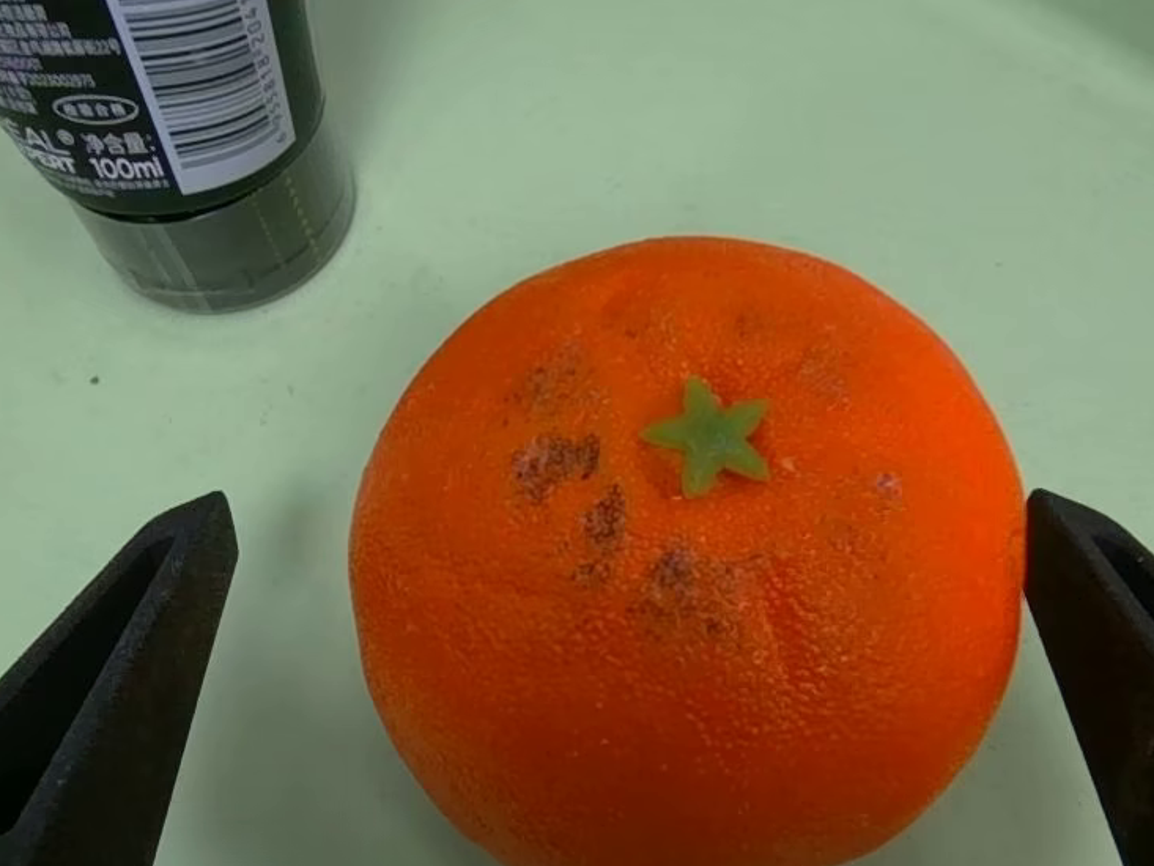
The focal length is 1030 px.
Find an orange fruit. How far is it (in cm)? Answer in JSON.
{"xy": [688, 674], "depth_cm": 8.5}
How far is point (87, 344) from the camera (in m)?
0.186
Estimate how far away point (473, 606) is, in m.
0.092
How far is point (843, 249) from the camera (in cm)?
18.3
